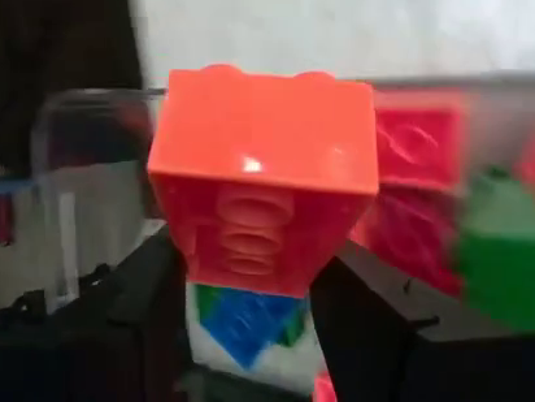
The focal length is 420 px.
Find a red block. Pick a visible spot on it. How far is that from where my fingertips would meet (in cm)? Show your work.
Where the fingertips would meet: pixel (251, 241), depth ~ 10.9 cm
Red block: pixel (264, 163), depth ~ 5.8 cm
Forward = object depth - fingertip depth = 5.8 - 10.9 = -5.1 cm
Right of the fingertips ~ -0.3 cm
Down from the fingertips ~ -1.9 cm
Straight-line distance = sqrt(forward**2 + right**2 + down**2) = sqrt((-5.1)**2 + (-0.3)**2 + (-1.9)**2) = 5.5 cm
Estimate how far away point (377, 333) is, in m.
0.072
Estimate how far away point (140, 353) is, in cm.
5.5
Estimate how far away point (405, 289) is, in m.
0.069
